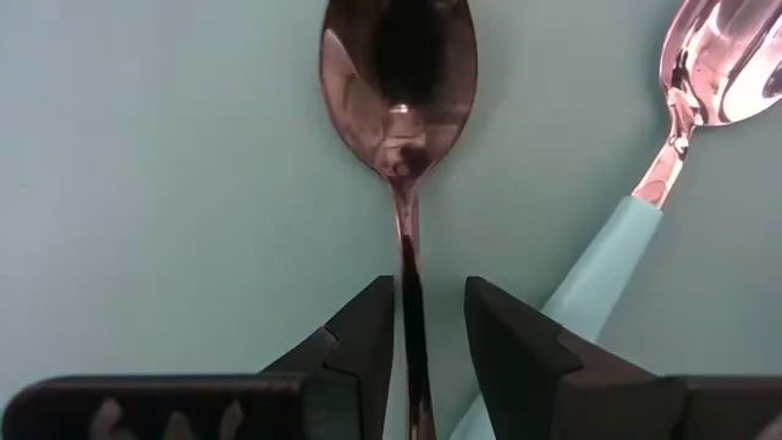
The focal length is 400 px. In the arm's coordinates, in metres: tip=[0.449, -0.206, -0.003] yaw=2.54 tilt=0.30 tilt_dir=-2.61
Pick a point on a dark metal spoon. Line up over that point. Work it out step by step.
Dark metal spoon: at (401, 86)
Where the gripper would land: (430, 292)
Gap right in the image ≈ -0.010 m
Gap up in the image ≈ 0.054 m
Image right, in the arm's axes = (cos(yaw), sin(yaw)) = (cos(2.54), sin(2.54)) = (-0.824, 0.566)
Image up, in the arm's axes = (-sin(yaw), cos(yaw)) = (-0.566, -0.824)
Move = gap right × image right + gap up × image up = -0.010 × (-0.824, 0.566) + 0.054 × (-0.566, -0.824) = (-0.022, -0.050) m
Target = tip + move = (0.449, -0.206) + (-0.022, -0.050) = (0.427, -0.256) m
Length of the move = √((-0.022)² + (-0.050)²) = 0.055 m
Already lined up (within 0.02 m)? 0.055 ≥ 0.02, so no
